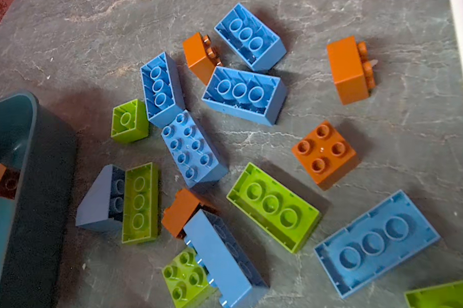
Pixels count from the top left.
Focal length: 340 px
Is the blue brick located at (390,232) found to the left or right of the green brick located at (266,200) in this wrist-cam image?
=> right
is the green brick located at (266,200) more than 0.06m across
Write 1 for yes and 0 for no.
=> 0
